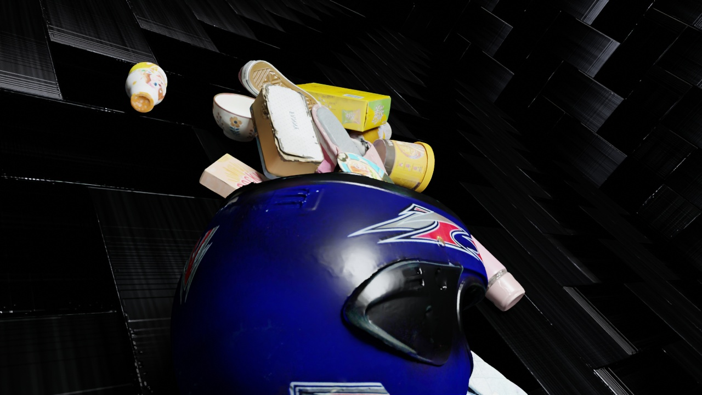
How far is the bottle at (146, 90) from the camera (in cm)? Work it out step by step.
Edge pixels: (146, 61), (146, 112)
Real size ≈ 8.4 cm
Apparent size = 112 - 61 = 51 px
Focal length ≈ 500 px
Distance = focal length · real size / apparent size = 500 · 8.4 / 51 = 82.4 cm
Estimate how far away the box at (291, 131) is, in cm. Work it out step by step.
Edge pixels: (276, 85), (294, 175)
Real size ≈ 15.3 cm
Apparent size = √((294 - 276)² + (175 - 85)²) = 92 px
Distance = focal length · real size / apparent size = 500 · 15.3 / 92 = 83.2 cm
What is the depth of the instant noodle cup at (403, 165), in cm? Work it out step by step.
Edge pixels: (377, 153), (433, 153)
Real size ≈ 12.3 cm
Apparent size = 433 - 377 = 56 px
Distance = focal length · real size / apparent size = 500 · 12.3 / 56 = 109.8 cm
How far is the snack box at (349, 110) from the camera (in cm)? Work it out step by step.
Edge pixels: (297, 85), (390, 103)
Real size ≈ 21.8 cm
Apparent size = √((390 - 297)² + (103 - 85)²) = 95 px
Distance = focal length · real size / apparent size = 500 · 21.8 / 95 = 114.7 cm
